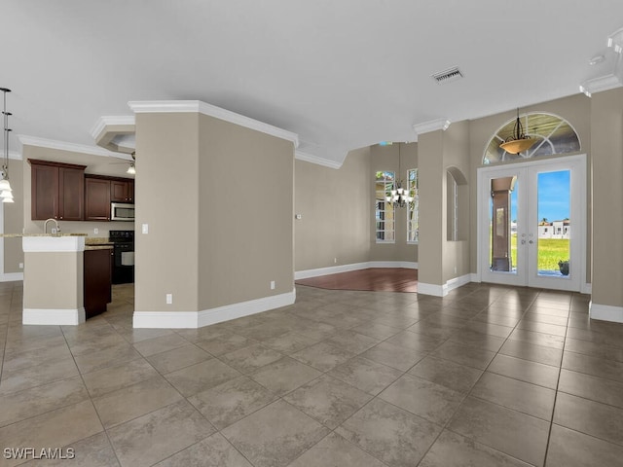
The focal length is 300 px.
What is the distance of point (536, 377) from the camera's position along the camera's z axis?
8.19ft

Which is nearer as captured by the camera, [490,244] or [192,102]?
[192,102]

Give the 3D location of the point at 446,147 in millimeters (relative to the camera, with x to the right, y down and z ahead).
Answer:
(2515, -1607, 5680)

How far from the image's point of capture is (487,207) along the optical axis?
674 centimetres

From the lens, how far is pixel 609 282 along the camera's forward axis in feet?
13.0

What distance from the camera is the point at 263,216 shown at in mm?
4688

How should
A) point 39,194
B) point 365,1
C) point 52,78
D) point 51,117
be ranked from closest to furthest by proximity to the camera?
point 365,1
point 52,78
point 51,117
point 39,194

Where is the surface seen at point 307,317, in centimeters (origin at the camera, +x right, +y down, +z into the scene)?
(-6, 118, 427)

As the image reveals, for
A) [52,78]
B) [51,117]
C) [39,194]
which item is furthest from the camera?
[39,194]

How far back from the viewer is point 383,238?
10.1 metres

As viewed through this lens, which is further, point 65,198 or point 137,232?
point 65,198

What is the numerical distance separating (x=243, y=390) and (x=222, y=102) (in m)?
3.70

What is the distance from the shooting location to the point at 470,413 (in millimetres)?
1995

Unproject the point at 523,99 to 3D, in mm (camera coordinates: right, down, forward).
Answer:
(3021, -1910, 4344)

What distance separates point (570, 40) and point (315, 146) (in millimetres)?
4526

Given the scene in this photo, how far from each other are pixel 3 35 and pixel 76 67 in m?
0.63

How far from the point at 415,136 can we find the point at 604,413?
5.20 m

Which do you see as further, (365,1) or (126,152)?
(126,152)

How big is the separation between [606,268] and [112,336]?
6.20 m

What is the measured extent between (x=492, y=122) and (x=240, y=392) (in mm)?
7216

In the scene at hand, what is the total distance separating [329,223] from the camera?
8.45 meters

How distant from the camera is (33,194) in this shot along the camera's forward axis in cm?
609

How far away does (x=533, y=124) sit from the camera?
6105mm
